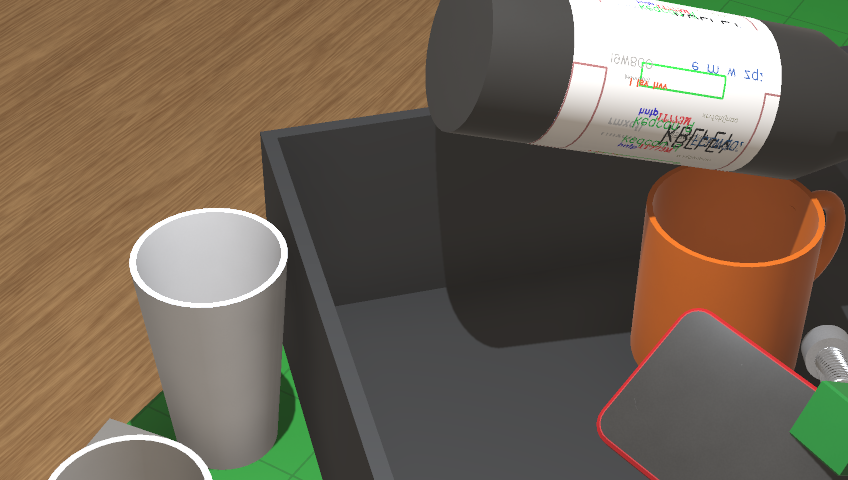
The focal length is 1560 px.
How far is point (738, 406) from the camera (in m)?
0.651
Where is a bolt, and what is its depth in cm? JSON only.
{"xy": [826, 353], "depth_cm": 77.0}
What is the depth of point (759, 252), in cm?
82.9
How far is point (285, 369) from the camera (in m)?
0.818
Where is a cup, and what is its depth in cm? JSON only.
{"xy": [217, 339], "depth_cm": 69.7}
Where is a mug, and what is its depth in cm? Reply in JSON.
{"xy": [736, 234], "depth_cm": 83.0}
